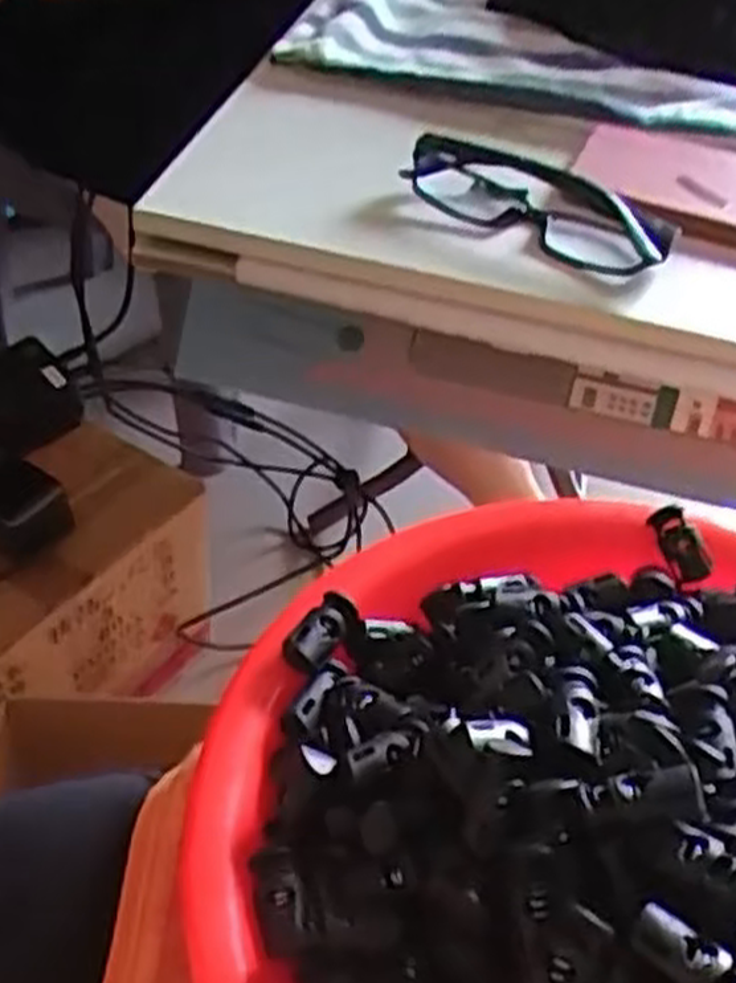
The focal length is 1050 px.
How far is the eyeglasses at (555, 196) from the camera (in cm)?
52.8
